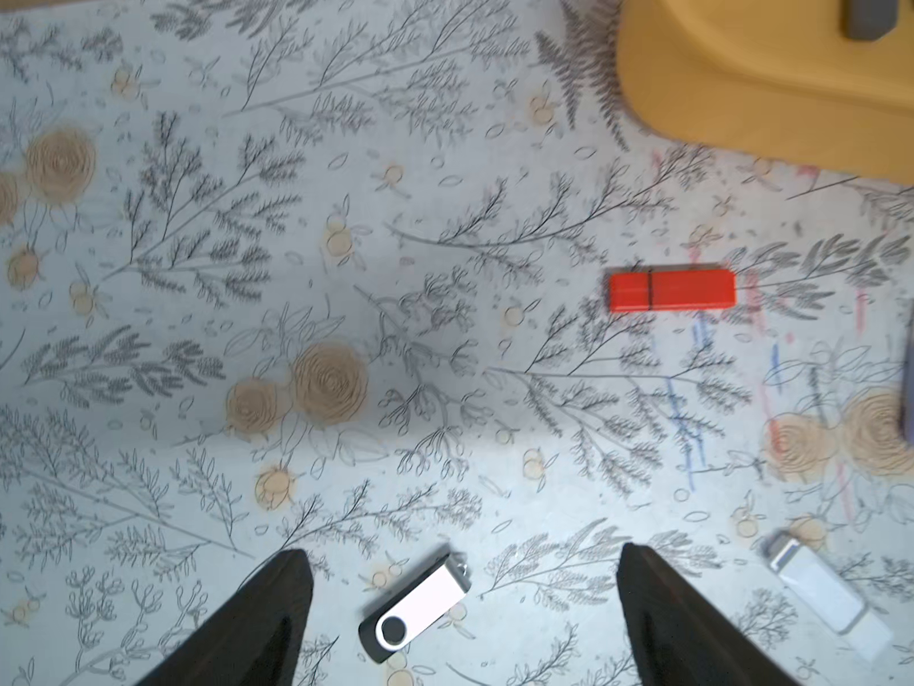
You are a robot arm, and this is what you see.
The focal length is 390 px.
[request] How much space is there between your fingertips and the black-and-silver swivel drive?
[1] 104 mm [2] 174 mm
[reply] 1
